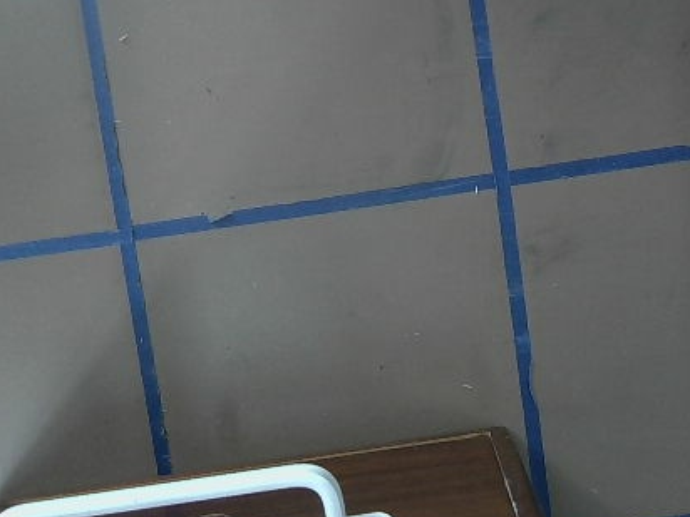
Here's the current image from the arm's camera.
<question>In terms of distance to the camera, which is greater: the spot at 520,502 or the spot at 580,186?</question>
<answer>the spot at 580,186</answer>
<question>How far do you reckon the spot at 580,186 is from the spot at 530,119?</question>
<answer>52 millimeters</answer>
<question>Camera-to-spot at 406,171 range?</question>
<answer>493 millimeters</answer>
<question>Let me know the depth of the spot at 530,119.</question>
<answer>483 millimeters</answer>
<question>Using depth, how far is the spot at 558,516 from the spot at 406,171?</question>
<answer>244 millimeters</answer>
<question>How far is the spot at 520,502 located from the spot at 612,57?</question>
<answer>282 millimeters</answer>
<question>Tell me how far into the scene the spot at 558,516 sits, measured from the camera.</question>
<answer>490 millimeters</answer>
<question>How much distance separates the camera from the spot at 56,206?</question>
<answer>518 millimeters</answer>
